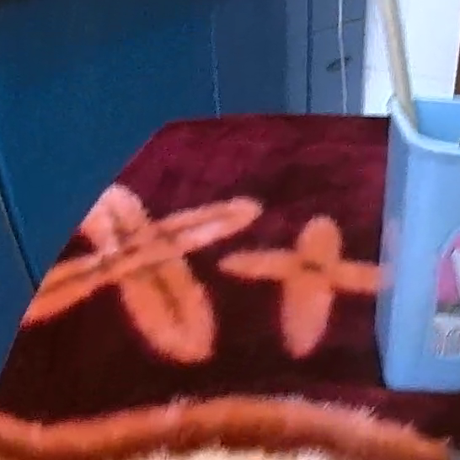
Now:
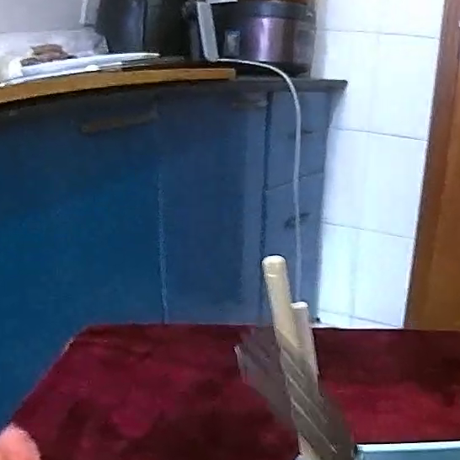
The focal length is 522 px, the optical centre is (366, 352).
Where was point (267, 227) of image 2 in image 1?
[312, 69]
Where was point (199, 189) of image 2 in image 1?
[248, 30]
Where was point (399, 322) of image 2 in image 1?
hidden
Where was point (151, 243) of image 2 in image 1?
[205, 78]
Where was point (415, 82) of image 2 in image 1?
out of view
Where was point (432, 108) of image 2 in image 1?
out of view
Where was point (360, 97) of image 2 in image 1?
out of view
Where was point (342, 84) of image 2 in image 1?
out of view
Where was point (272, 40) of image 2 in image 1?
out of view
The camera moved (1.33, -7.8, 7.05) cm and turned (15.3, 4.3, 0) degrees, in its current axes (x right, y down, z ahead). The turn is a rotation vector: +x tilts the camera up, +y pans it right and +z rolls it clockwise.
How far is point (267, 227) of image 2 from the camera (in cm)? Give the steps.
Match in image 1: (312, 69)
Lens distortion: too large to triangulate
Depth by eye ~ 122.1 cm
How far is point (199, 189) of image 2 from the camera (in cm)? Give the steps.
Match in image 1: (248, 30)
Lens distortion: too large to triangulate
Depth by eye ~ 89.6 cm
